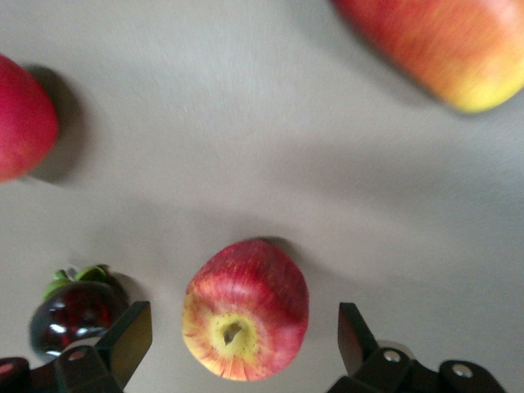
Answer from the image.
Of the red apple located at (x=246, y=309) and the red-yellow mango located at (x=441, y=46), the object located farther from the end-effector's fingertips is the red-yellow mango.
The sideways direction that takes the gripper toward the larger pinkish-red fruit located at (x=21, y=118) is left.
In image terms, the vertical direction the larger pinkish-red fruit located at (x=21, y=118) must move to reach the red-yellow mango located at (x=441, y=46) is up.
